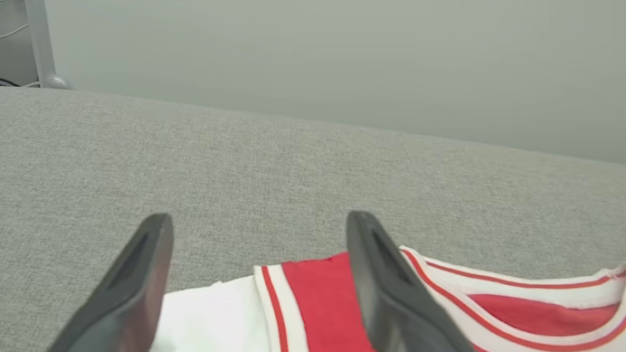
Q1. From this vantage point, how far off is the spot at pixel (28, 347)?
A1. About 17.6cm from the camera.

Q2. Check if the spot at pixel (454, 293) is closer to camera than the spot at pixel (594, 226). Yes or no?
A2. Yes.

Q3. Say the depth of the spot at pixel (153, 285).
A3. 8.2cm or so.

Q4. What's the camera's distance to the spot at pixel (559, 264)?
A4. 29.7cm.

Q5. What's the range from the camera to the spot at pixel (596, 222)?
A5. 35.2cm or so.

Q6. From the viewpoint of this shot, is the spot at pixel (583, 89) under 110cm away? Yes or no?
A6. Yes.

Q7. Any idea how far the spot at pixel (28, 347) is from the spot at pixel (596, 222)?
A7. Around 37.8cm, point to point.

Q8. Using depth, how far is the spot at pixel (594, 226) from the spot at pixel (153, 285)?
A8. I'd say 35.0cm.

